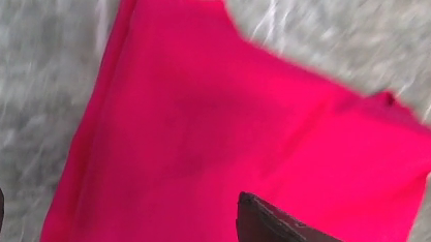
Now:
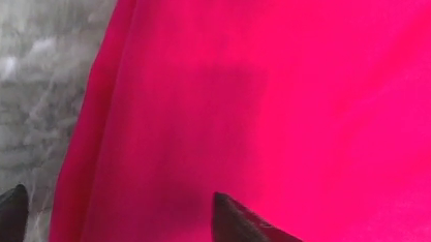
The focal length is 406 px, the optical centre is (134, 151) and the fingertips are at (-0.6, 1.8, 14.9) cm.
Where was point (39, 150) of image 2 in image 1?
[29, 201]
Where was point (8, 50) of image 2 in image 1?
[10, 123]
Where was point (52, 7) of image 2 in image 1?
[44, 93]
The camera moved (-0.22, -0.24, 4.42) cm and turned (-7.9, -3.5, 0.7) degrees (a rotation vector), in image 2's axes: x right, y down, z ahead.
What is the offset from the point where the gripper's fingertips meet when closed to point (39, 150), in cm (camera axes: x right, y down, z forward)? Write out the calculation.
Same point in image 1: (29, 201)
Lens distortion: small
Corrected for the turn = (29, 201) rotated by (7.9, 3.5, -0.7) degrees = (56, 146)
Parallax in x = 56 - 39 = 17 px
Pixels from centre = 56 - 134 = -78 px
Depth = (focal length · move right - pixels from centre · move ahead) / parallax = (406 · (-0.22) - (-78) · 4.42) / 17 = (-89.32 - (-344.76)) / 17 = 255.44 / 17 = 15.0 cm
Right of the camera = (x - centre x) · depth / focal length = (39 - 134) · 15.0 / 406 = -3.5 cm
Down from the camera = (y - centre y) · depth / focal length = (150 - 151) · 15.0 / 406 = 0.0 cm
From the fingertips = (right, down, depth) - fingertips = (-3.5, 0.0, 15.0) - (-0.6, 1.8, 14.9) = (-2.9, -1.8, 0.1) cm
Between the fingers? maybe
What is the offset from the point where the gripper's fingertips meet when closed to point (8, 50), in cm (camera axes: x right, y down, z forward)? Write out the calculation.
Same point in image 1: (10, 123)
Lens distortion: small
Corrected for the turn = (10, 123) rotated by (7.9, 3.5, -0.7) degrees = (34, 68)
Parallax in x = 34 - 8 = 26 px
Pixels from centre = 34 - 134 = -100 px
Depth = (focal length · move right - pixels from centre · move ahead) / parallax = (406 · (-0.22) - (-100) · 4.42) / 26 = (-89.32 - (-442)) / 26 = 352.68 / 26 = 13.6 cm
Right of the camera = (x - centre x) · depth / focal length = (8 - 134) · 13.6 / 406 = -4.2 cm
Down from the camera = (y - centre y) · depth / focal length = (50 - 151) · 13.6 / 406 = -3.4 cm
From the fingertips = (right, down, depth) - fingertips = (-4.2, -3.4, 13.6) - (-0.6, 1.8, 14.9) = (-3.6, -5.2, -1.3) cm
Between the fingers? no
